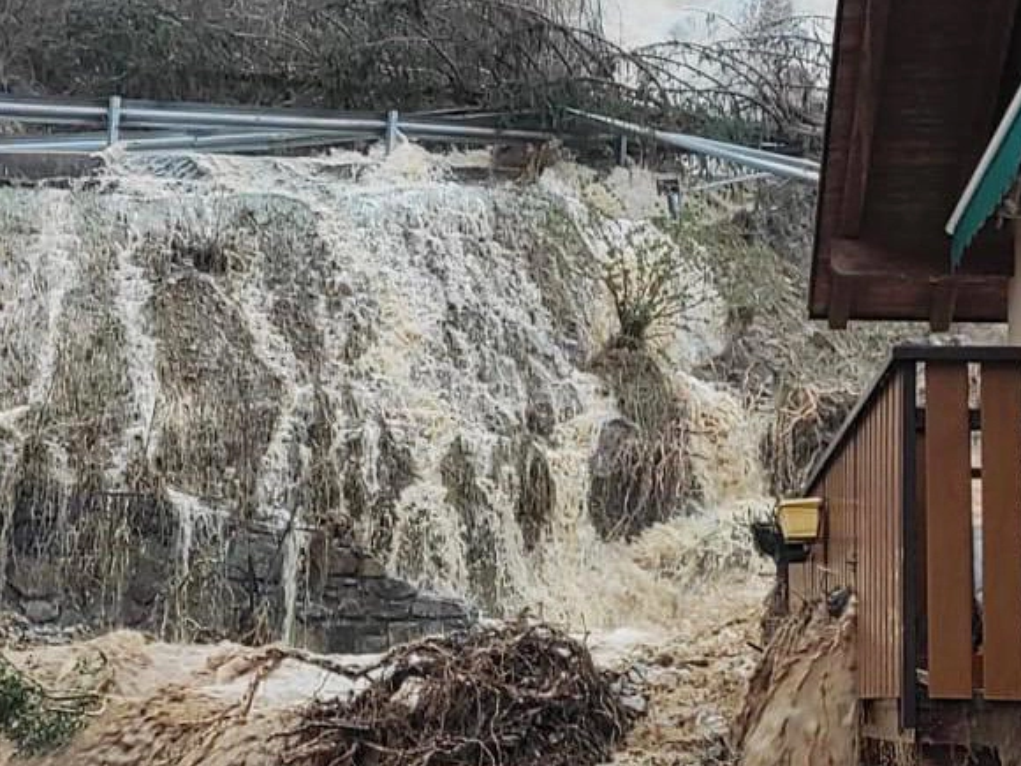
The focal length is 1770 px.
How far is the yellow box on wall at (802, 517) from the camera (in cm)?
892.2
